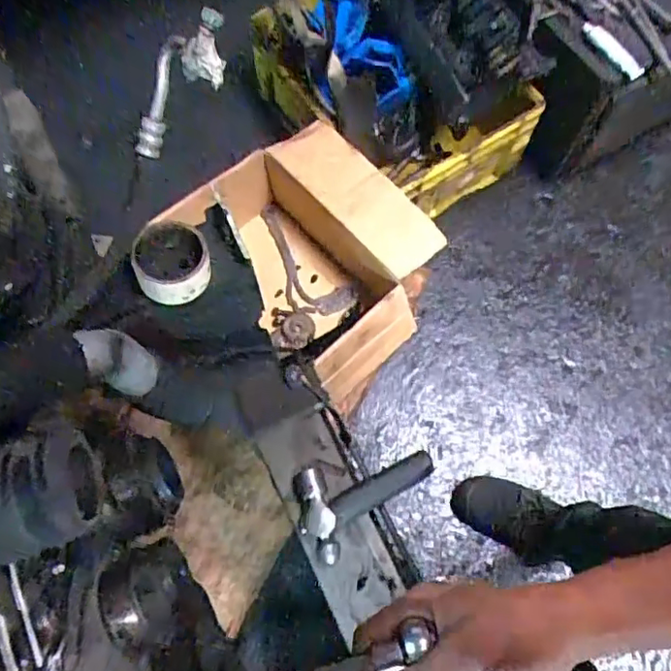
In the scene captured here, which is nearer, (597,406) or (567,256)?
(597,406)

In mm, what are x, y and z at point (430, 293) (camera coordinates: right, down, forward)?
(201, -90, 1291)

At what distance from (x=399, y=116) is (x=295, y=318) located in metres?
0.53

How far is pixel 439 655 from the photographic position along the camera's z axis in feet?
1.17

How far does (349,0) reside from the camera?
44.12 inches

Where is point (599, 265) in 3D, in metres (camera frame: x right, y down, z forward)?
(0.615, -0.164, 1.416)

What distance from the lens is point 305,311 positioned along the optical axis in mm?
1249

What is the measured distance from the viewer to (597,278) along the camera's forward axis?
4.562 ft

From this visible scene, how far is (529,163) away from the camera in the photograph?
1439mm

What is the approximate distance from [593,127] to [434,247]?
51.6 cm

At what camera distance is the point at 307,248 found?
127.3 centimetres

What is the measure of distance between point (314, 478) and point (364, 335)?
1.291 feet

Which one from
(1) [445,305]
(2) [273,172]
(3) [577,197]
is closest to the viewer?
(2) [273,172]

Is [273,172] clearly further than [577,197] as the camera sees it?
No

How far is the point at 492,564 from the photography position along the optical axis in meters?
1.13

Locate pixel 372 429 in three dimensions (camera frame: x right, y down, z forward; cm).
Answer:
(7.4, 18.6, 121.1)

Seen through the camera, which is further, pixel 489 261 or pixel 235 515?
pixel 489 261

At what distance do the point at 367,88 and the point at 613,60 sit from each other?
48.9 centimetres

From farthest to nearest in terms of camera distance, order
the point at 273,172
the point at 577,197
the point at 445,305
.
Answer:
the point at 577,197 > the point at 445,305 > the point at 273,172

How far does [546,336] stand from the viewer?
4.273ft

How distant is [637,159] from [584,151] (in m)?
0.16

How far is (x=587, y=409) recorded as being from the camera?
1.23 m

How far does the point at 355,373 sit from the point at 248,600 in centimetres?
47.1
